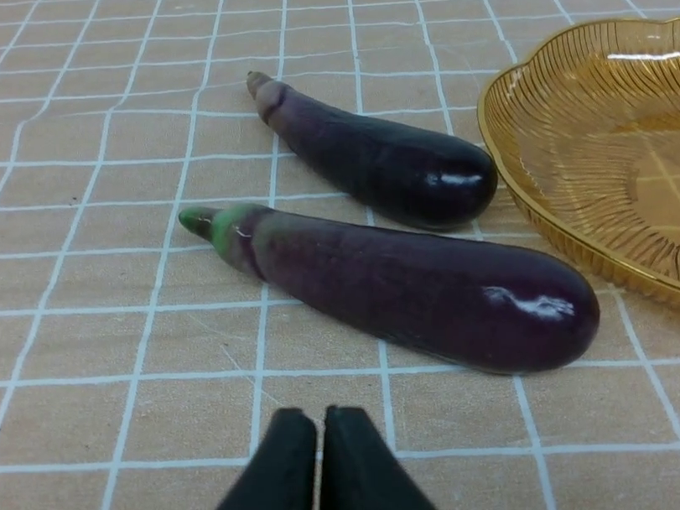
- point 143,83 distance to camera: 47.4 cm
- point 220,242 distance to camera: 33.3 cm
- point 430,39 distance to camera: 50.7 cm
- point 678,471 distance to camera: 24.9 cm
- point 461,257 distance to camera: 27.4 cm
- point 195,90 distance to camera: 46.4 cm
